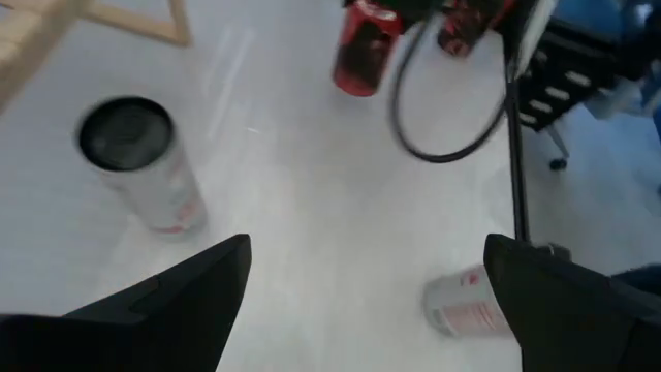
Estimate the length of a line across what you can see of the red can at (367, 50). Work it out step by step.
Physical size ≈ 5.6 cm
Opposite edges: (340, 39), (389, 59)
Size in the image = √((389 - 340)² + (59 - 39)²) = 53 px
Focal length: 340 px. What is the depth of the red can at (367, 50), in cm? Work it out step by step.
Distance from the camera = focal length · physical size / size in the image = 340 · 5.6 / 53 = 35.9 cm
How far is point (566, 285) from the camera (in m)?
0.07
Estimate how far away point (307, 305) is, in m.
0.34
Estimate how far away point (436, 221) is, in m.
0.41
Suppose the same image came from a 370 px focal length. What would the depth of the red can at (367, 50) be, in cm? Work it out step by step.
Distance from the camera = focal length · physical size / size in the image = 370 · 5.6 / 53 = 39.1 cm
